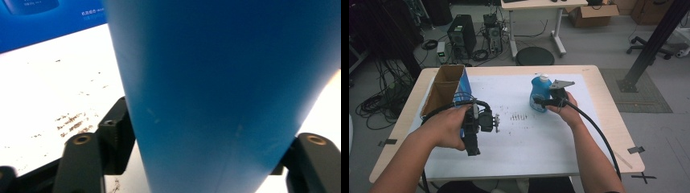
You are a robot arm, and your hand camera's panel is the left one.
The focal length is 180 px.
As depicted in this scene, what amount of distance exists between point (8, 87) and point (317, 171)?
30.3 cm

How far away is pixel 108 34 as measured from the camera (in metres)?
0.317

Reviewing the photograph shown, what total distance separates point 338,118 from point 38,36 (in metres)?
0.430

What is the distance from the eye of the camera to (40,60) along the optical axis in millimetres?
261

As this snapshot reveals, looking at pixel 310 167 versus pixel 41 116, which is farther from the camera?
pixel 41 116

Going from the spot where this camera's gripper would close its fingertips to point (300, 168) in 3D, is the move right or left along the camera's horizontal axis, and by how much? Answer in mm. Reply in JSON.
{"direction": "right", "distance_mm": 38}

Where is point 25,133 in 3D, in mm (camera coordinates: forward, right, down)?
(172, -144, 37)

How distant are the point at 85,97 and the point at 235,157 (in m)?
0.195

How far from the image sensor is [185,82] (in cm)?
3.9

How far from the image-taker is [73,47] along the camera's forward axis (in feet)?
0.936

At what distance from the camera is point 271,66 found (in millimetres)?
35

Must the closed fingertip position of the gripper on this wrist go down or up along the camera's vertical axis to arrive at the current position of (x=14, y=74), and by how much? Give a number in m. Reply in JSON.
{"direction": "up", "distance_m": 0.036}

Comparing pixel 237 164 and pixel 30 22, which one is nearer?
pixel 237 164

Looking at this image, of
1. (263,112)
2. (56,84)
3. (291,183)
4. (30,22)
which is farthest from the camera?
(30,22)

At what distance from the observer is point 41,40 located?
297 millimetres

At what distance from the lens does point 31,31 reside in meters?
0.281

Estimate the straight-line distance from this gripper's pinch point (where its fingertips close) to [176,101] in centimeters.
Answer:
7.0

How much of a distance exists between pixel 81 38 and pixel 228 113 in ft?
1.086

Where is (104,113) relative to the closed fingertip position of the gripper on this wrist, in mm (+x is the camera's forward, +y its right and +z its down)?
(77, -81, 12)

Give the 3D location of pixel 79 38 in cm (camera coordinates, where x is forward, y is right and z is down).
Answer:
(30.7, -16.0, -10.1)

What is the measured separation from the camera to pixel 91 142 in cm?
6.8

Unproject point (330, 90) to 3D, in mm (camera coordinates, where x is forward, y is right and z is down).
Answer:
(211, 196, -7)

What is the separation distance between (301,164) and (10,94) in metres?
0.284

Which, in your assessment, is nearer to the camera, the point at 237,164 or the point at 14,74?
the point at 237,164

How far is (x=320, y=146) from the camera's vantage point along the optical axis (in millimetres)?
64

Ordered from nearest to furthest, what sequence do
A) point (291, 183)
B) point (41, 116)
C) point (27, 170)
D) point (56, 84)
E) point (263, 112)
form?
point (263, 112) < point (291, 183) < point (27, 170) < point (41, 116) < point (56, 84)

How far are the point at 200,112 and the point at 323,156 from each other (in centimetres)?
5.0
